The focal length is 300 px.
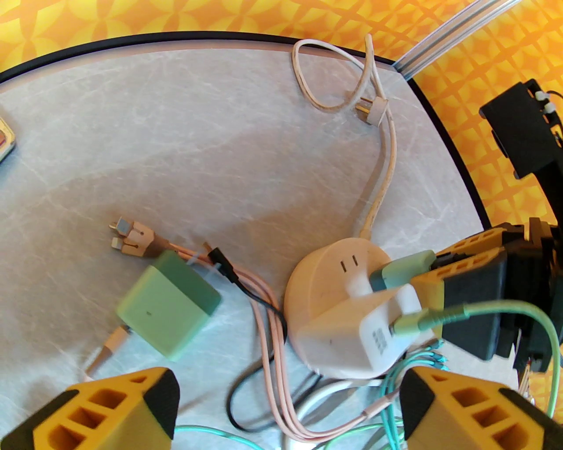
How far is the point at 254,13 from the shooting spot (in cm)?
25.0

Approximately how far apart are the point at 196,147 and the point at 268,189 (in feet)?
0.206

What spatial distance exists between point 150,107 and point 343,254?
178 mm

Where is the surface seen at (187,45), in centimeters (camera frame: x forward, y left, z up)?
(23.6, 9.5, 19.1)

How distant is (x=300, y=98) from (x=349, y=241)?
16.1 centimetres

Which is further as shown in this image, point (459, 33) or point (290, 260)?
point (459, 33)

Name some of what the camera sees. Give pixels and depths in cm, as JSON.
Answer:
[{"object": "loose green cube adapter", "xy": [169, 303], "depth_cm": 13.8}]

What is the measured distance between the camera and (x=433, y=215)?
0.334 meters

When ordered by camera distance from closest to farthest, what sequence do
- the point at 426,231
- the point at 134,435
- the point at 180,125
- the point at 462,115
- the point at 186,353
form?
the point at 134,435 < the point at 186,353 < the point at 180,125 < the point at 426,231 < the point at 462,115

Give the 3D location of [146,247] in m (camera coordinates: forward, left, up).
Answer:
(0.157, 0.078, -0.007)

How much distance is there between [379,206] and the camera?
27.6cm

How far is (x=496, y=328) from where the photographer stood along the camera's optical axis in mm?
113

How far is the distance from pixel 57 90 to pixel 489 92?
621 mm

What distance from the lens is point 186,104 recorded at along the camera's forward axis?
0.206m

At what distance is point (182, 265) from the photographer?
14.8cm

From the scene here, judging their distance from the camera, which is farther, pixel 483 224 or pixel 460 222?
pixel 483 224

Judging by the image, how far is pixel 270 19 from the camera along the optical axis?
0.270 m

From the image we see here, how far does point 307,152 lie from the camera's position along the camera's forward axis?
0.253 meters
